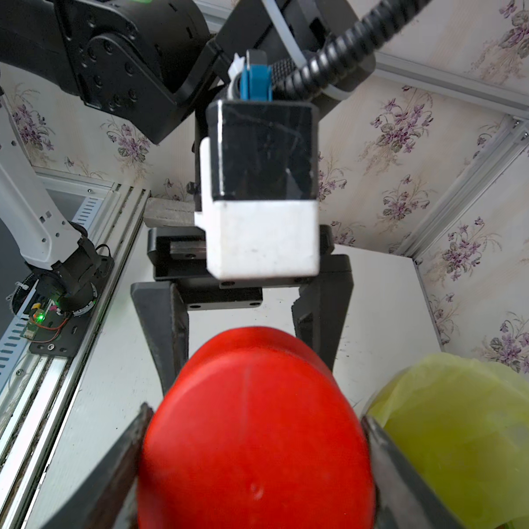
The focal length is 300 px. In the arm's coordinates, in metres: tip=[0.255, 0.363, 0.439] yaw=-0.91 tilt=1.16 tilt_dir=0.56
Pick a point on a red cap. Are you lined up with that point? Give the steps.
Red cap: pixel (254, 456)
Spot straight below the gripper: (257, 432)
Error right in the image ≈ -0.006 m
Error up in the image ≈ -0.009 m
Image right, in the arm's axes = (cos(yaw), sin(yaw)) = (cos(-0.91), sin(-0.91)) = (0.614, -0.790)
Image up, in the arm's axes = (-sin(yaw), cos(yaw)) = (0.790, 0.614)
Move = error right × image right + error up × image up = -0.006 × (0.614, -0.790) + (-0.009) × (0.790, 0.614) = (-0.011, -0.001) m
New position = tip + move = (0.255, 0.363) + (-0.011, -0.001) = (0.244, 0.362) m
Length of the move = √((-0.011)² + (-0.001)²) = 0.011 m
Lined up (within 0.02 m)? 0.011 < 0.02, so yes
